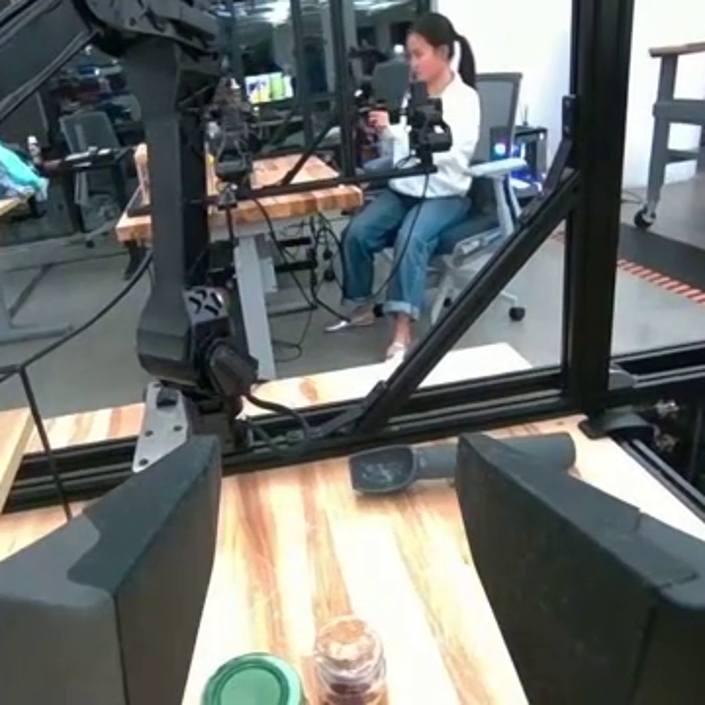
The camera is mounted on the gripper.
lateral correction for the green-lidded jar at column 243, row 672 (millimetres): left 32
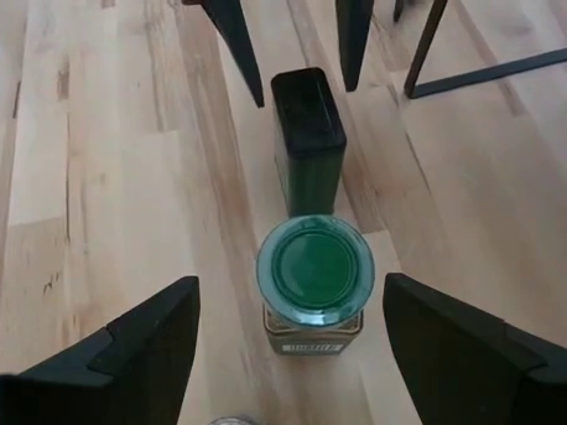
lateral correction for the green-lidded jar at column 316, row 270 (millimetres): right 12
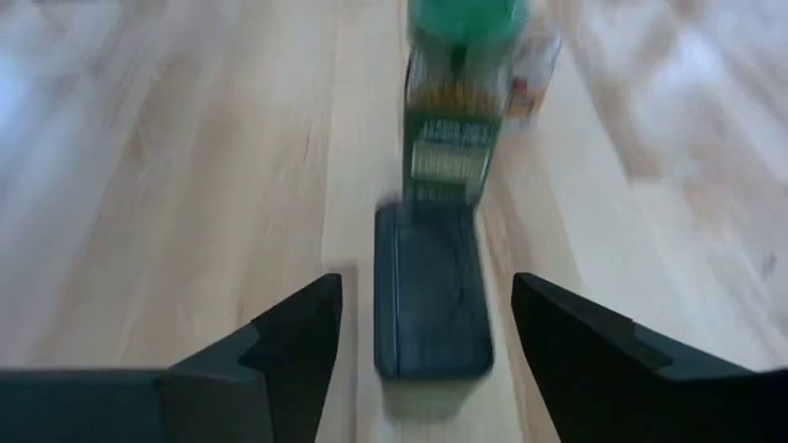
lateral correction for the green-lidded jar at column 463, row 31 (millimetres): right 13
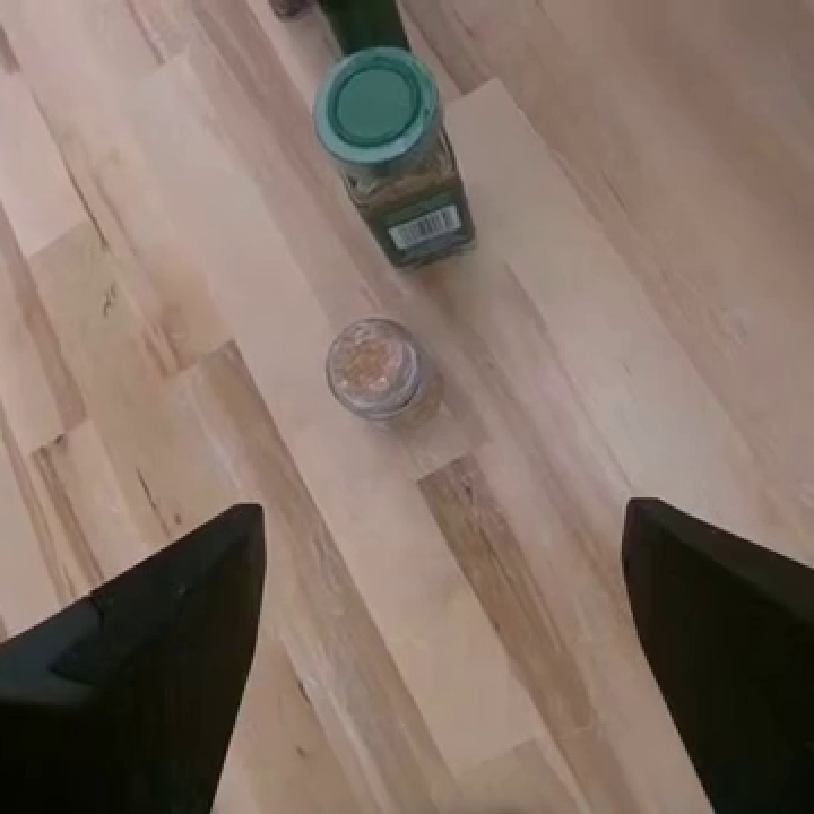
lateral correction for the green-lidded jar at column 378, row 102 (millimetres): left 12
